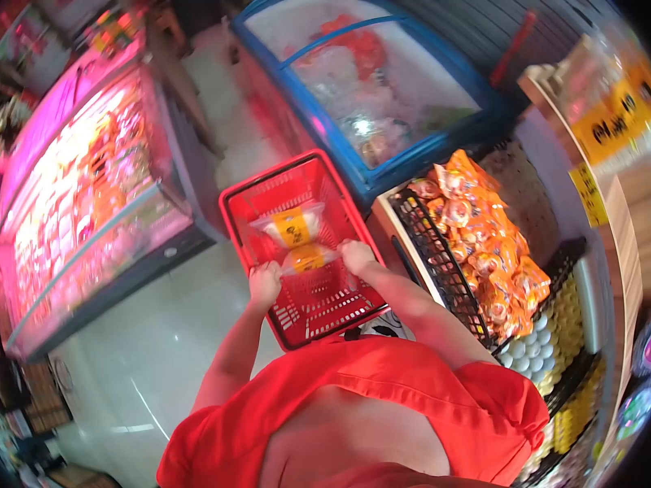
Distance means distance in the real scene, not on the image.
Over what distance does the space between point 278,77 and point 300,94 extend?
128mm

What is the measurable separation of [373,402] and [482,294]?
34.3 cm

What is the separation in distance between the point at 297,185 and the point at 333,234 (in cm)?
24.0

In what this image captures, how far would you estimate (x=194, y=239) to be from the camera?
2.356 feet

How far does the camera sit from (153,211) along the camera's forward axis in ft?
2.229

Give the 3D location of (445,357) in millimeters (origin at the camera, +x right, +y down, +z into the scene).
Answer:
(145, 135, 252)

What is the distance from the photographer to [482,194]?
412 mm

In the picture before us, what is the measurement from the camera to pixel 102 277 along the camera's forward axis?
0.618m

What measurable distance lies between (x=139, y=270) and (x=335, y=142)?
0.791m

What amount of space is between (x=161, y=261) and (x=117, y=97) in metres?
0.838

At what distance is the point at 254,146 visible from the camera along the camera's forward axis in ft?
4.500

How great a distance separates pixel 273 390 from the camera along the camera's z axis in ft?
0.748

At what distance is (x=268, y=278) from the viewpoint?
547mm

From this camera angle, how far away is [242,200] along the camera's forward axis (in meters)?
0.735

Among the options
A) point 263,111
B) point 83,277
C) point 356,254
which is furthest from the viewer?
point 263,111

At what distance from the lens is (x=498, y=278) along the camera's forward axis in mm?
375

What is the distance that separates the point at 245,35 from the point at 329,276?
1.043 m

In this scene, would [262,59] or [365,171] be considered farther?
[262,59]

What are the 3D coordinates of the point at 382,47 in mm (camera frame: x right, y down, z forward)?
(246, -793, 761)

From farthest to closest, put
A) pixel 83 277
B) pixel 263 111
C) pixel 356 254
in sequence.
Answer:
pixel 263 111, pixel 83 277, pixel 356 254

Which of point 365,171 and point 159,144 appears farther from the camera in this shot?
point 159,144

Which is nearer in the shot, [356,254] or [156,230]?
[356,254]

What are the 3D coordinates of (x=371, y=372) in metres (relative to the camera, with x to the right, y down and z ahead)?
(0.048, 0.132, 0.229)
